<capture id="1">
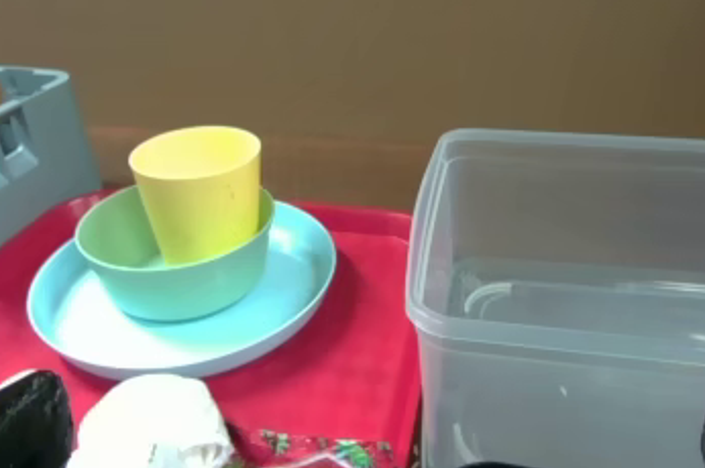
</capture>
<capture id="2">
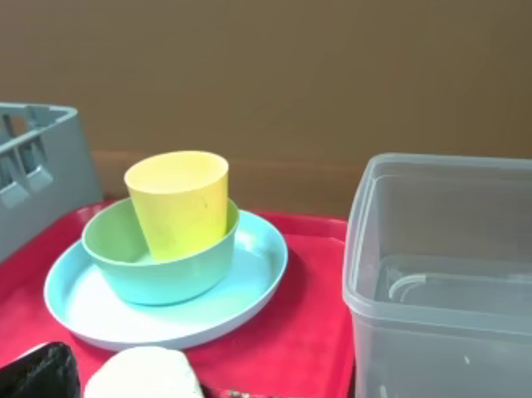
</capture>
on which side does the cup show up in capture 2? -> left
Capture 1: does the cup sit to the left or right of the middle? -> left
